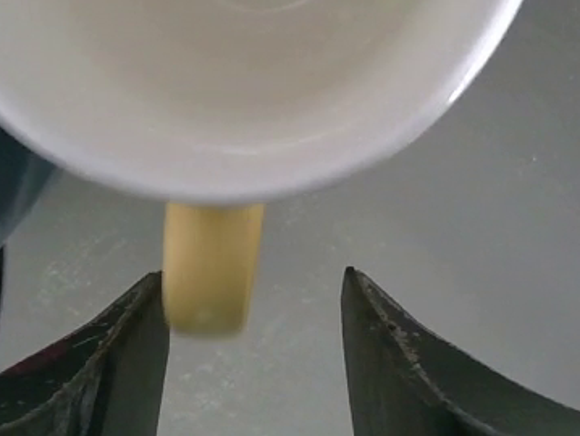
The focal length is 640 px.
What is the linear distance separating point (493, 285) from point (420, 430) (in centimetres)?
14.1

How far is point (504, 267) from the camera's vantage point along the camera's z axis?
0.208 meters

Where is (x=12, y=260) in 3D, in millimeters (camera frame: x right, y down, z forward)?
(-93, 14, 208)

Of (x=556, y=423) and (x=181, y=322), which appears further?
(x=181, y=322)

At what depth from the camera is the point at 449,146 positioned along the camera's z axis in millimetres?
191

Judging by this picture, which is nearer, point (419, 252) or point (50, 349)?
point (50, 349)

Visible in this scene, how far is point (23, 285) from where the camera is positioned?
0.212m

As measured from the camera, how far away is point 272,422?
23.5cm

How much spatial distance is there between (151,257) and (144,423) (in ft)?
0.318

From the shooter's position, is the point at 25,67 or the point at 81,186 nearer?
the point at 25,67

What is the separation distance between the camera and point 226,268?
0.383 ft

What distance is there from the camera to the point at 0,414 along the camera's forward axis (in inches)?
2.75

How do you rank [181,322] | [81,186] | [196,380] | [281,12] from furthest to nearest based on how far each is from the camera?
1. [196,380]
2. [81,186]
3. [281,12]
4. [181,322]

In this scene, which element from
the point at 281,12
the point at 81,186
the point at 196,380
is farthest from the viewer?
the point at 196,380

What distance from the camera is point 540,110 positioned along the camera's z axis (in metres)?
0.187

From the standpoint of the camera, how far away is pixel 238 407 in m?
0.233

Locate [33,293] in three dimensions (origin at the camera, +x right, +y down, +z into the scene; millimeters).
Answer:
(-88, 26, 213)

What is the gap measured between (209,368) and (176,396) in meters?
0.018

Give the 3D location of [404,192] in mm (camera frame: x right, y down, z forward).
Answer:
(35, -8, 197)

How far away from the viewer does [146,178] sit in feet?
0.279

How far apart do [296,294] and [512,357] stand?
7.9 cm

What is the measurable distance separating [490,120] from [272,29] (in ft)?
0.233

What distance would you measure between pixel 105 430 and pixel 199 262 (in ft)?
0.119
